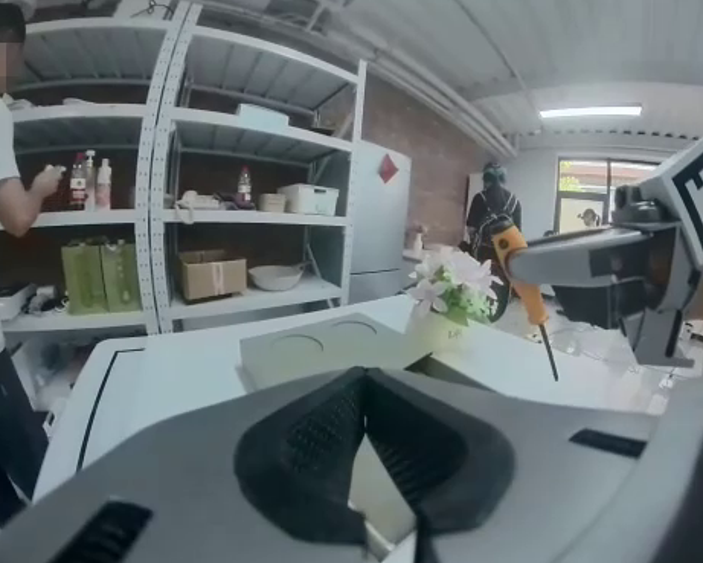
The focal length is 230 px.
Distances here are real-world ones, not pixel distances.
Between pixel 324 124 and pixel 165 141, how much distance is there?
1.351 metres

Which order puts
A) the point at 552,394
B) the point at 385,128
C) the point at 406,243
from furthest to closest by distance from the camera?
the point at 406,243 → the point at 385,128 → the point at 552,394

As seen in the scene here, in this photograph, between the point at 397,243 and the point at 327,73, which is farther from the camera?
the point at 397,243

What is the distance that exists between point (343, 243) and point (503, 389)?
1.095 m

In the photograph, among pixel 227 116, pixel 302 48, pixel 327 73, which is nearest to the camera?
pixel 227 116

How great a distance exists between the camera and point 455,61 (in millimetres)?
1726

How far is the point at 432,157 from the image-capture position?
252.4cm

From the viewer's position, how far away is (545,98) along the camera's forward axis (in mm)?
1901

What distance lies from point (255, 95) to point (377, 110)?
48.65 inches

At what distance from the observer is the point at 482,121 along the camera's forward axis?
90.54 inches

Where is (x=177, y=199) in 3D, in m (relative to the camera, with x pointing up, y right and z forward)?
(0.491, -1.090, 1.187)

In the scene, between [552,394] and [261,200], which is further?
[261,200]

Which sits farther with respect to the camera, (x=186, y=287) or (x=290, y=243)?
(x=290, y=243)

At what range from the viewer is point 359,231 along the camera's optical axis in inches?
56.19

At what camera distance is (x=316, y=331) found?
1.254 feet

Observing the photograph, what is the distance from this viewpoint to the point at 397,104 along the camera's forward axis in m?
2.027

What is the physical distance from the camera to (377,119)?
1939 mm

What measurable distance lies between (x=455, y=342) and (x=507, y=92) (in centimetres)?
310.0

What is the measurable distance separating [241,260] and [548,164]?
488.8 cm

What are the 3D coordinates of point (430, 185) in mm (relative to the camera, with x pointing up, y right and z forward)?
(1190, 991, 2622)

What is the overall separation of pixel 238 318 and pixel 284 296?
1.652ft

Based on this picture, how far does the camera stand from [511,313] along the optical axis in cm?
288.7

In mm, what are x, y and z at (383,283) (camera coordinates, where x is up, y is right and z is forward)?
(-13, 234, 1672)
